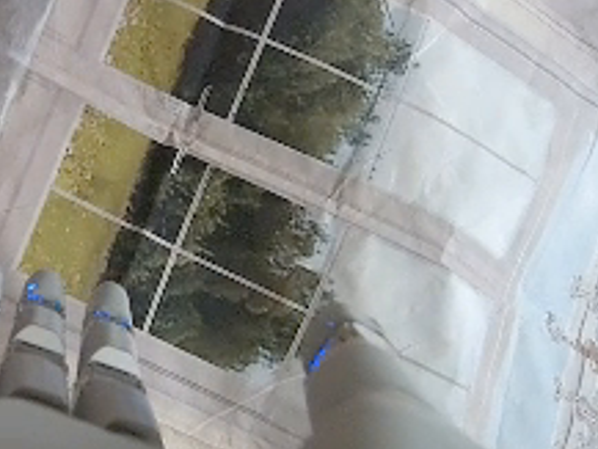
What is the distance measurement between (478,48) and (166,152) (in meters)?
0.30

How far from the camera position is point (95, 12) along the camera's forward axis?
21.21 inches

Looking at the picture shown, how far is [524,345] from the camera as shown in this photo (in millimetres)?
688

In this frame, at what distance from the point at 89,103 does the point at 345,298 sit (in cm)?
27.9

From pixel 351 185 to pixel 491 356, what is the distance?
7.84 inches

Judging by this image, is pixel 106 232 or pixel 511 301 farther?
pixel 511 301

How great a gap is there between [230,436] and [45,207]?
10.02 inches

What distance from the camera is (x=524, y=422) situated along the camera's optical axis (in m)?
0.68

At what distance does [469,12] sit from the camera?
66.8 centimetres

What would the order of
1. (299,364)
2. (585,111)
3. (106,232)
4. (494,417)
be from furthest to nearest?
(585,111), (494,417), (299,364), (106,232)

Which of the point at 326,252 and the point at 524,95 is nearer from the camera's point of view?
the point at 326,252

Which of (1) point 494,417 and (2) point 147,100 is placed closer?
(2) point 147,100

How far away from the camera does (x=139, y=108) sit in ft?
1.81

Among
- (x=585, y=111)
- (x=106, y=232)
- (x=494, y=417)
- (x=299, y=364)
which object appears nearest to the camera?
(x=106, y=232)

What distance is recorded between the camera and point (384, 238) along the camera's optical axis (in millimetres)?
602

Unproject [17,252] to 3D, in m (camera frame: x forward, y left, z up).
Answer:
(0.483, 0.234, -0.020)

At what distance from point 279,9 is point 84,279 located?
0.29m

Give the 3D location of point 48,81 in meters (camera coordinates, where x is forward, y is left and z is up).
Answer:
(0.512, 0.216, 0.120)

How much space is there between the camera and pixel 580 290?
754 millimetres

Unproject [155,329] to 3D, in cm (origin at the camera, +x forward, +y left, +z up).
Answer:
(53.8, 12.5, -8.6)

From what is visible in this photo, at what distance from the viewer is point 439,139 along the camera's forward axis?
634mm

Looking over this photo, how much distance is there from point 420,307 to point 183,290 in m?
0.21

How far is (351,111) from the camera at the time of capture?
60.5cm
